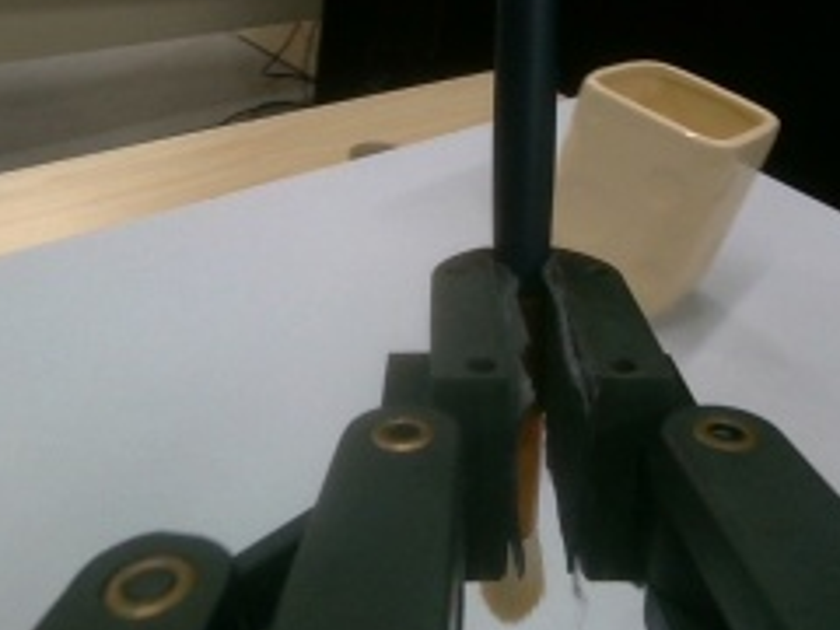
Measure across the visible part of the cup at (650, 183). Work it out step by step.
Real size ≈ 8.9 cm
Edge pixels: (569, 143), (729, 223)
Size in the image = √((729 − 569)² + (223 − 143)²) = 179 px
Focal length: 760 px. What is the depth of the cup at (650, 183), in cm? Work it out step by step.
Distance from the camera = focal length × real size / size in the image = 760 × 8.9 / 179 = 37.8 cm
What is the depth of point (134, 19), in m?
1.510
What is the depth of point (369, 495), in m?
0.062
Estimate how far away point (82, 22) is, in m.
1.433
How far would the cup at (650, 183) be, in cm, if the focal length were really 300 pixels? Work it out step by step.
Distance from the camera = focal length × real size / size in the image = 300 × 8.9 / 179 = 14.9 cm
